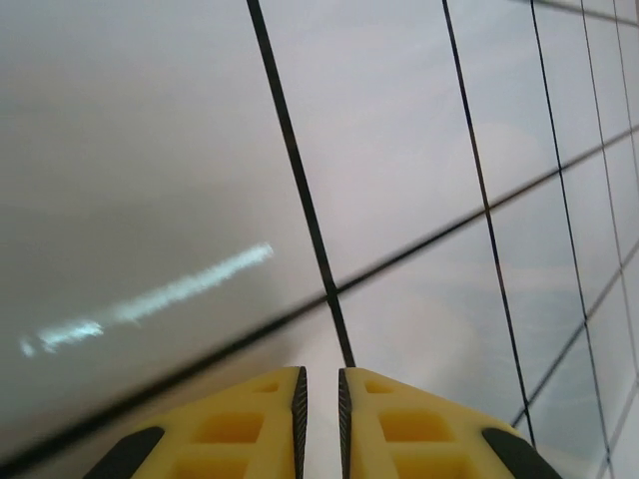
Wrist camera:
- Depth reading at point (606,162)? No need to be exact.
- 31 cm.
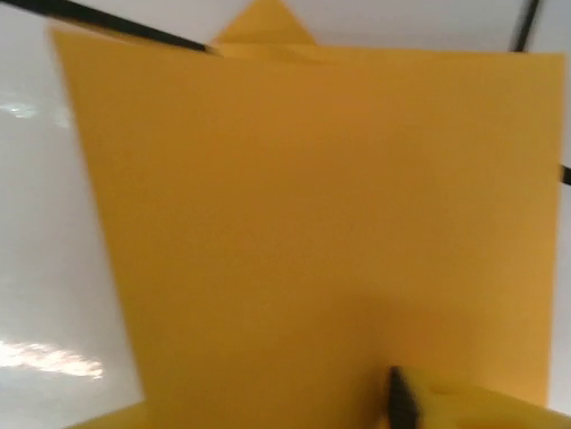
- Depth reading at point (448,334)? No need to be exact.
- 10 cm.
